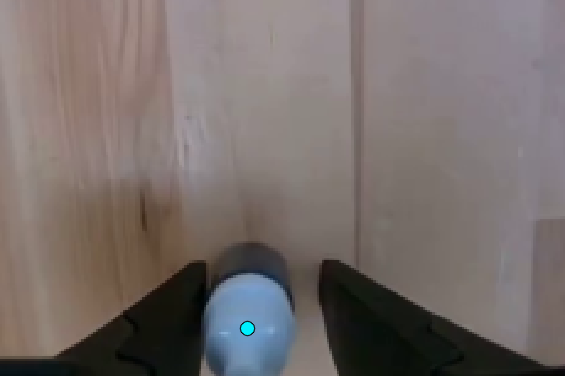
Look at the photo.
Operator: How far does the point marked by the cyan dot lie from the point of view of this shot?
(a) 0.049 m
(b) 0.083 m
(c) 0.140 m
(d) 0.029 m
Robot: (b) 0.083 m
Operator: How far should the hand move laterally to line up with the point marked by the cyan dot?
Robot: Left by 0.006 m
